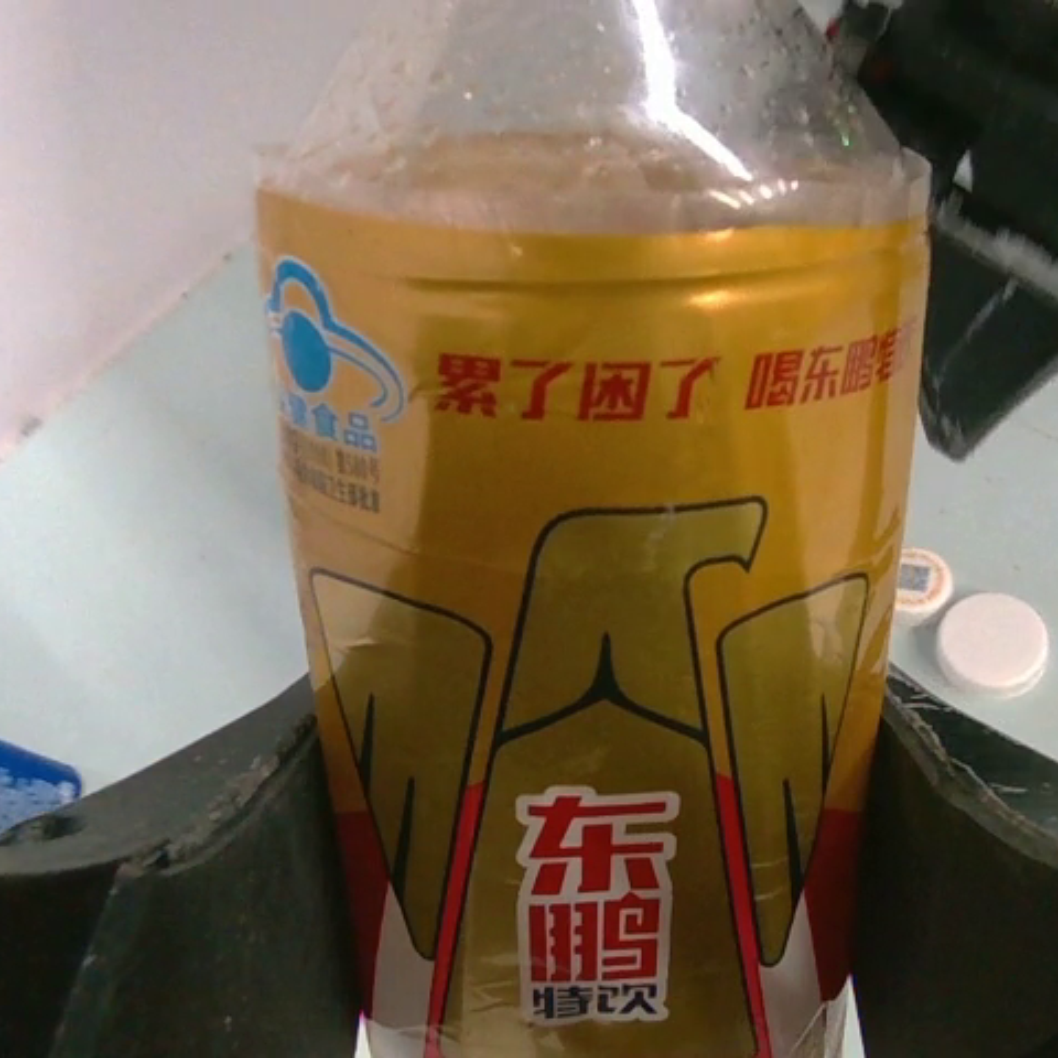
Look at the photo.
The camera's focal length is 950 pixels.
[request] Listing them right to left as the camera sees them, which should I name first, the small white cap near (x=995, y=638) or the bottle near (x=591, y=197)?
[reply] the small white cap
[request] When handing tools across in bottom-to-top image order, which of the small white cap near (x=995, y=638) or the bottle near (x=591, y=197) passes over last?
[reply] the bottle
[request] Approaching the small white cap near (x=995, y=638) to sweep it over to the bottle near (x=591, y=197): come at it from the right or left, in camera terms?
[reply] right
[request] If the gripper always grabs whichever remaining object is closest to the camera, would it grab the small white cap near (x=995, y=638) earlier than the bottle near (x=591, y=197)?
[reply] no
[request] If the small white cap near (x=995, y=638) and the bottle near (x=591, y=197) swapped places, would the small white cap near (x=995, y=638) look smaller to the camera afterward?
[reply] no
